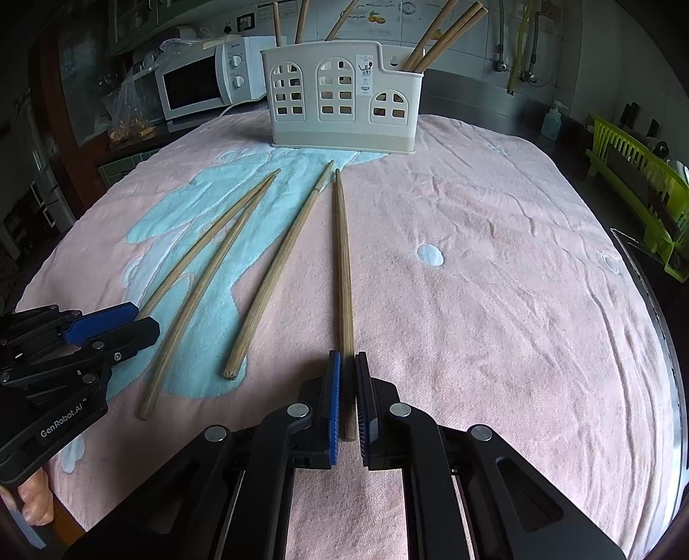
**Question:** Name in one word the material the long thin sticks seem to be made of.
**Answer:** Wood

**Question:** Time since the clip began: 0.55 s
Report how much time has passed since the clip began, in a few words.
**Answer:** 0.55 s

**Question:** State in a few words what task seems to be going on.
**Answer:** Picking up chopsticks

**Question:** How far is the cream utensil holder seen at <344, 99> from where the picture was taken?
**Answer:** Close to 248 millimetres.

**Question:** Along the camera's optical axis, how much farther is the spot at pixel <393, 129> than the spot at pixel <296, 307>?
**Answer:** 117 millimetres.

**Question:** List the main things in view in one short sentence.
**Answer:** There are chopsticks, a white basket, a pink and blue cloth, a microwave, a green rack and black grippers.

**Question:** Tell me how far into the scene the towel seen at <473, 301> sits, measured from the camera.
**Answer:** Roughly 152 millimetres.

